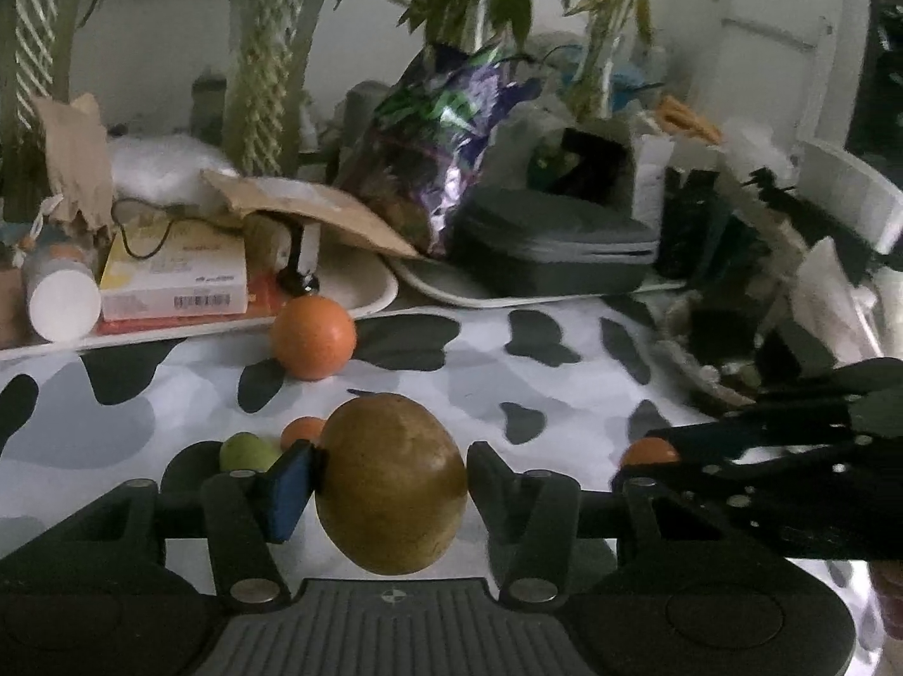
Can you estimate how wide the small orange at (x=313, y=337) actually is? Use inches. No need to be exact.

2 in

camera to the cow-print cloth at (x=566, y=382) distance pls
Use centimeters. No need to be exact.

32 cm

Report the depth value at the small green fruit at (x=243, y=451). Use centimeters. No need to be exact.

21 cm

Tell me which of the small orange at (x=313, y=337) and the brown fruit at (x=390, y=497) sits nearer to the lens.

the brown fruit

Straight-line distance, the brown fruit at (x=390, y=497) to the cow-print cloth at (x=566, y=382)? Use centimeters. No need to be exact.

23 cm

